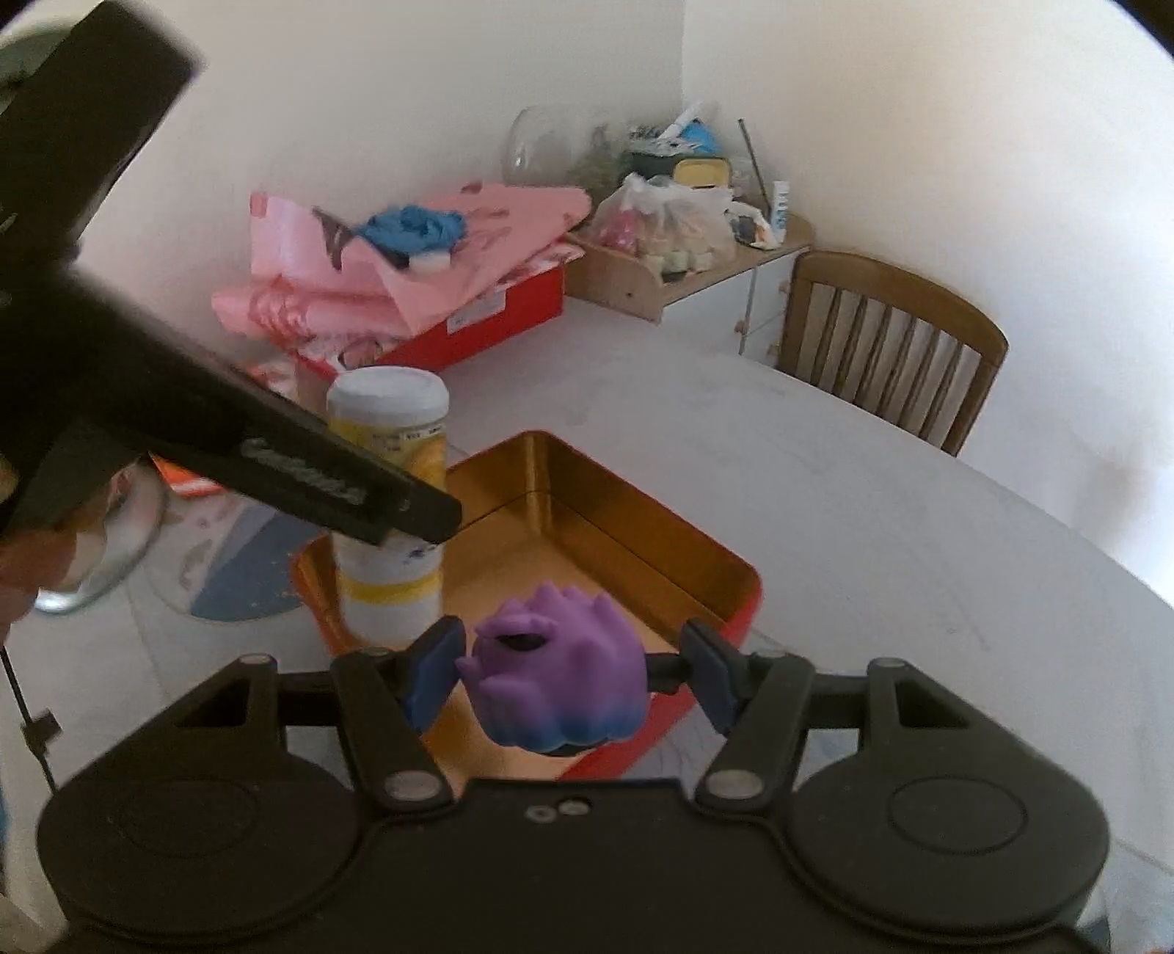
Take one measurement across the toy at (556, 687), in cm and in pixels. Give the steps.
True span ≈ 3.9 cm
Endpoints: (540, 585), (565, 745)
Apparent span = sqrt((565 - 540)^2 + (745 - 585)^2) = 162 px
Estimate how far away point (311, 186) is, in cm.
51.8
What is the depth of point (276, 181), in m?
0.483
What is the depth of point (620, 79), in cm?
78.9
